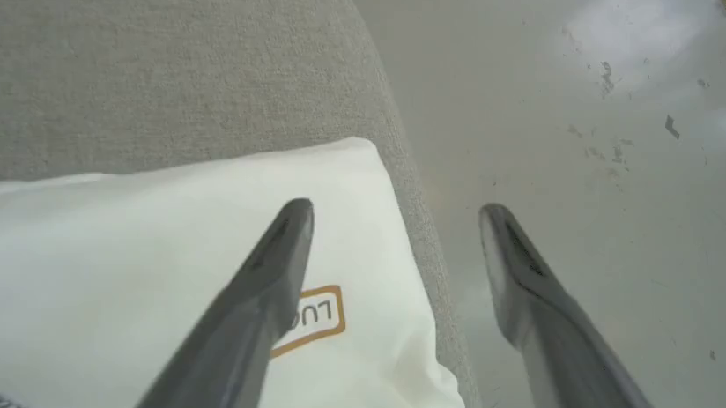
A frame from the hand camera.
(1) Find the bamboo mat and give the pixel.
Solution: bamboo mat not found
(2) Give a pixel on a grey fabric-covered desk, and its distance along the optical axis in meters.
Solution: column 35, row 33, 0.19 m
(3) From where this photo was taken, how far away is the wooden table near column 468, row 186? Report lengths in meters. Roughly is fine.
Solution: no wooden table in view
